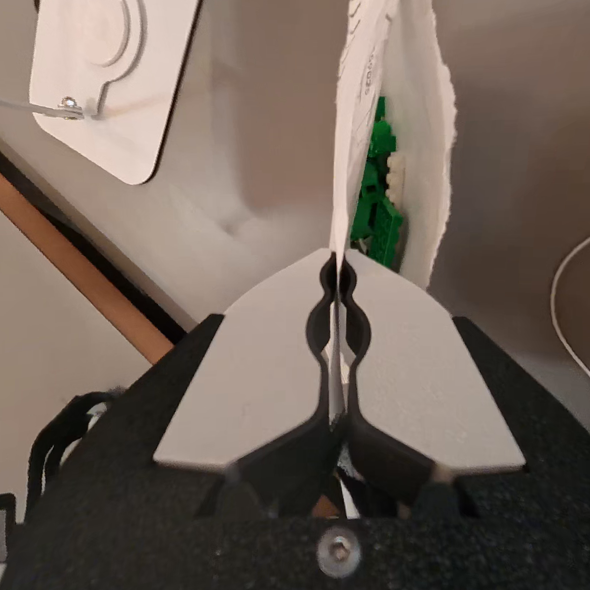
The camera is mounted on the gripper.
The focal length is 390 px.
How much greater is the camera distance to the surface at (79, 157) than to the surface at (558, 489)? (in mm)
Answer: About 339 millimetres further away.
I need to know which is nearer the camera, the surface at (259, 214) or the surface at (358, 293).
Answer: The surface at (358, 293) sits closer.
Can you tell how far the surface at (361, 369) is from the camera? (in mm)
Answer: Somewhere near 81 millimetres.
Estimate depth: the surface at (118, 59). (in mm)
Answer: About 335 millimetres.
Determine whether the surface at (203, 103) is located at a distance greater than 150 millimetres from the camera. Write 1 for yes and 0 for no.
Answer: 1
